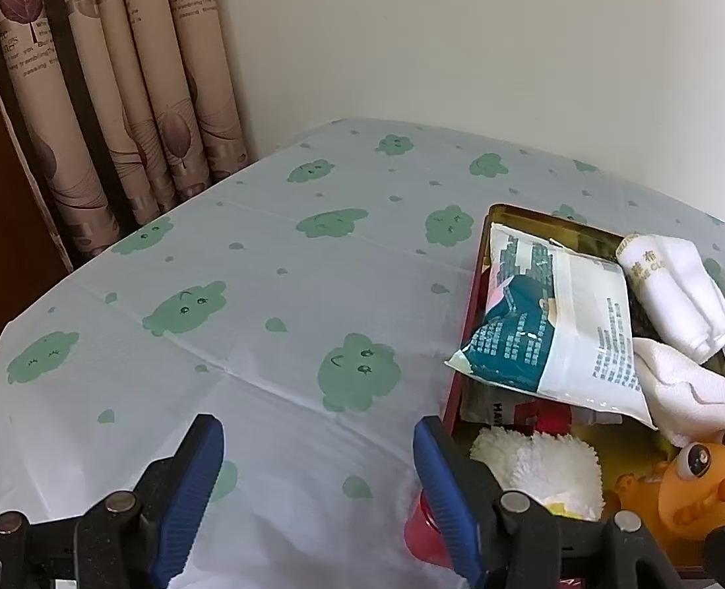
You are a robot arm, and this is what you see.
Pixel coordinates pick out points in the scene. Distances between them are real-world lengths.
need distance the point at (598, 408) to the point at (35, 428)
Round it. 12 inches
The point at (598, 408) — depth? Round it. 6 inches
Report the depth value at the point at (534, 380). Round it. 6 inches
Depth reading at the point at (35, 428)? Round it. 7 inches
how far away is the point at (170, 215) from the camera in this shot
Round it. 15 inches
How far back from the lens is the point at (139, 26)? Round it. 20 inches
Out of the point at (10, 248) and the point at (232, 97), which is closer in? the point at (10, 248)
